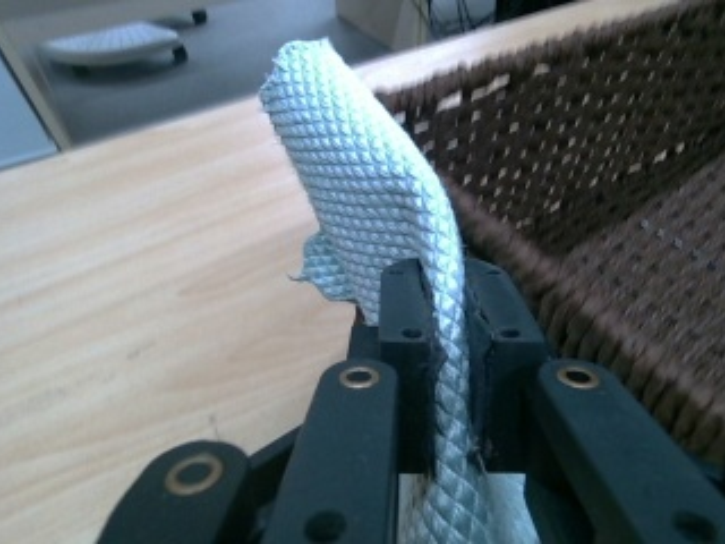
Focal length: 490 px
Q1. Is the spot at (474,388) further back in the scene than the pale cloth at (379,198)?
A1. No

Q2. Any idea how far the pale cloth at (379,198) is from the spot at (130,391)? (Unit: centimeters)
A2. About 18.3 centimeters

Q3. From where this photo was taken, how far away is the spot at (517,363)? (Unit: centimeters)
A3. About 7.5 centimeters

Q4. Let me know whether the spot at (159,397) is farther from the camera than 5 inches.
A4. Yes

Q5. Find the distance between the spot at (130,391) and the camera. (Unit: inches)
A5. About 9.2 inches

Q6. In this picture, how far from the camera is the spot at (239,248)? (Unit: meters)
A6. About 0.297 meters

